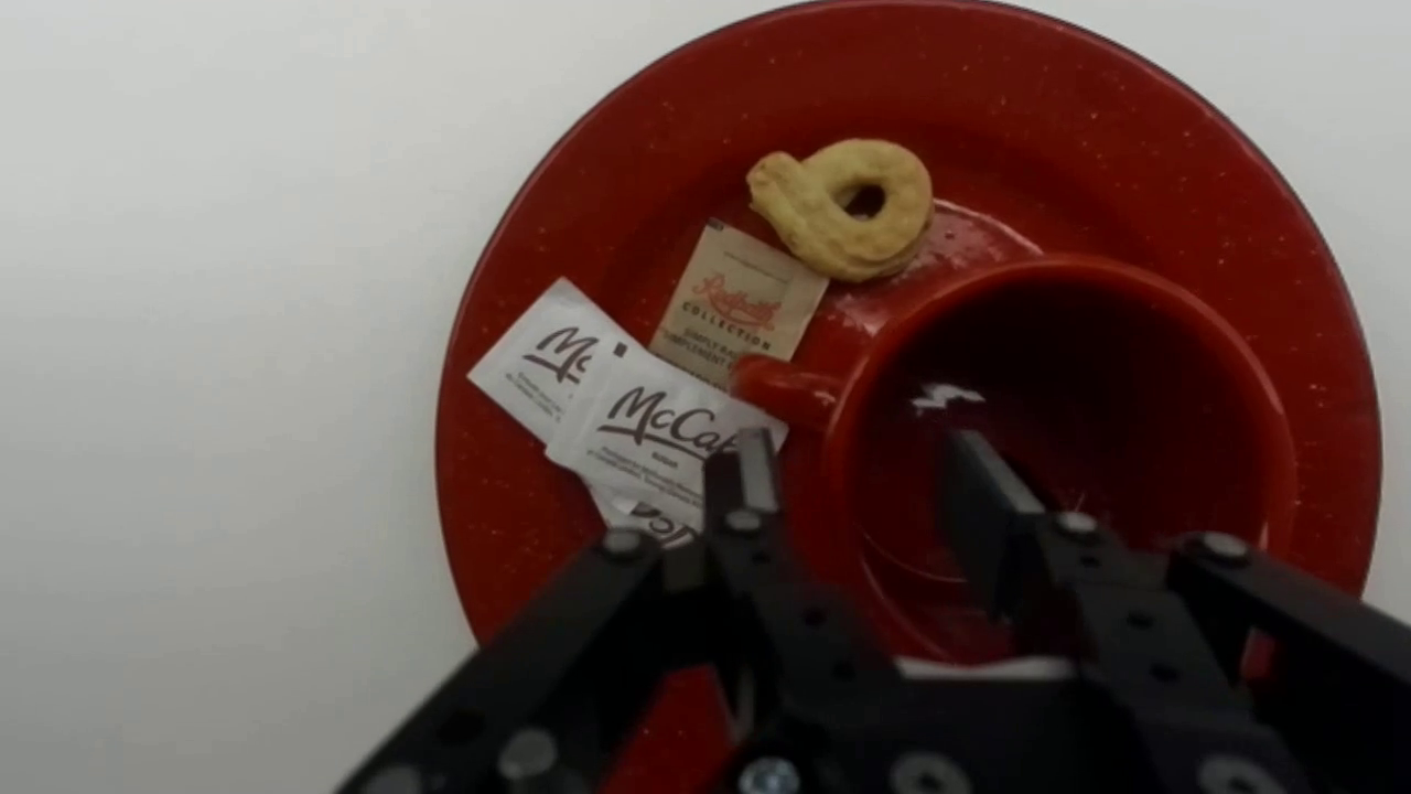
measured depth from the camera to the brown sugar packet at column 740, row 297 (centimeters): 24.6
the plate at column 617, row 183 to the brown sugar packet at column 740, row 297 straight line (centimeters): 5.1
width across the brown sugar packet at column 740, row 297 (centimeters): 4.1
